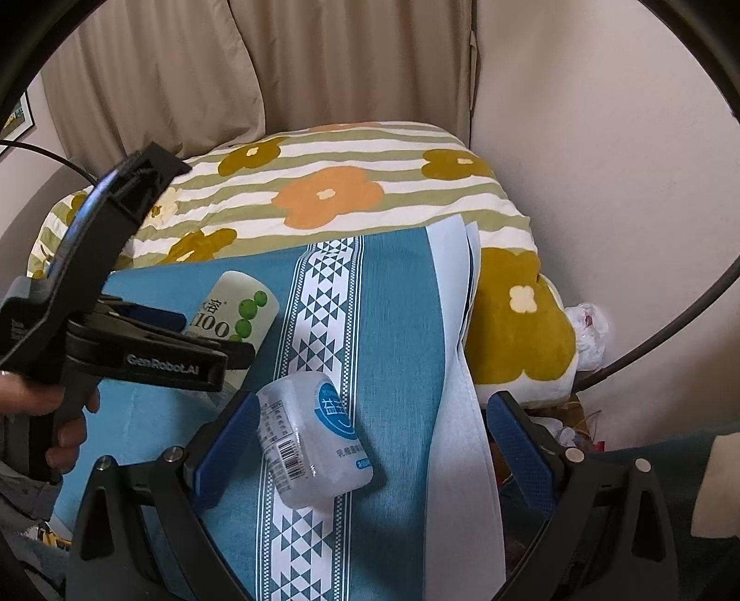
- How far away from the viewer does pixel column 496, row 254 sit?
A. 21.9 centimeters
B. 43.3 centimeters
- B. 43.3 centimeters
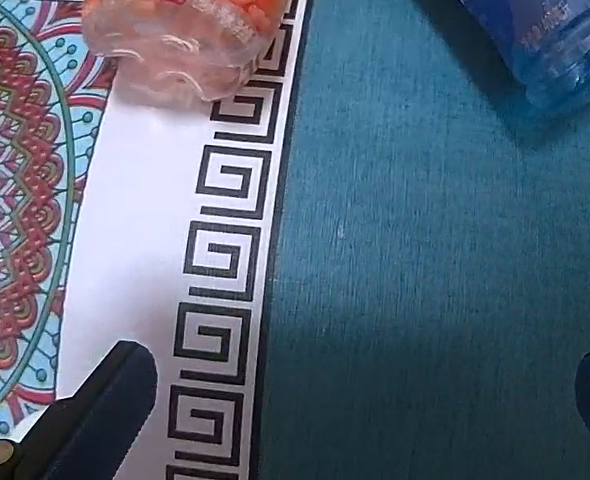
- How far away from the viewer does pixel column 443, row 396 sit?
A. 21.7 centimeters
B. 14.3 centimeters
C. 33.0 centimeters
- B. 14.3 centimeters
